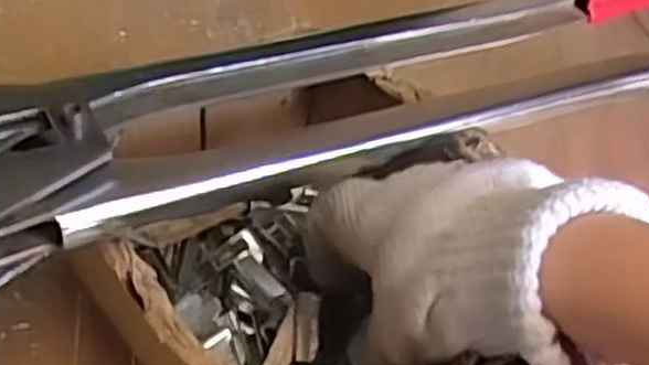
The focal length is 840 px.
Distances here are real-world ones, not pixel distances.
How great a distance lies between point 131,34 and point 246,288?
0.221m

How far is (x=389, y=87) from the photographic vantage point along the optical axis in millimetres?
402

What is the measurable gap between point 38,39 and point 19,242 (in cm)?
26.7

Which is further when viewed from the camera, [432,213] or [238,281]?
[238,281]

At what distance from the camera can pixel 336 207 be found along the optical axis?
33.9 cm

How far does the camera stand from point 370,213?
1.044ft

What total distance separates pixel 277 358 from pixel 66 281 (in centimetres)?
12.1

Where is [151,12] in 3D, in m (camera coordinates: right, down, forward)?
(-0.112, -0.109, 0.544)

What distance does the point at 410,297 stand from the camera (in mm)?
293

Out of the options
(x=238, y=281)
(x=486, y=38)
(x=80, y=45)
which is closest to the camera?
(x=238, y=281)

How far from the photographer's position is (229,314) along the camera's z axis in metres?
0.375

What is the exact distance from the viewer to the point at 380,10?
0.595 meters

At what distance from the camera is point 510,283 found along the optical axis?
26.2cm

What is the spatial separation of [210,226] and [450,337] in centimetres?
15.0

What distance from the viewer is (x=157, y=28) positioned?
1.756 feet

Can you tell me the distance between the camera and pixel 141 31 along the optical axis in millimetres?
529

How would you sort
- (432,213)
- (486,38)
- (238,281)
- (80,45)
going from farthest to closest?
1. (80,45)
2. (486,38)
3. (238,281)
4. (432,213)

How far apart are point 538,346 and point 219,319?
0.526 ft

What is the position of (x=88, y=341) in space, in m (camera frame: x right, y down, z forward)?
(-0.108, 0.073, 0.377)

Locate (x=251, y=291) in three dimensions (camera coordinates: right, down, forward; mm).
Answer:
(-33, 50, 379)

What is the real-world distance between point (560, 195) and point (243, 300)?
0.162m
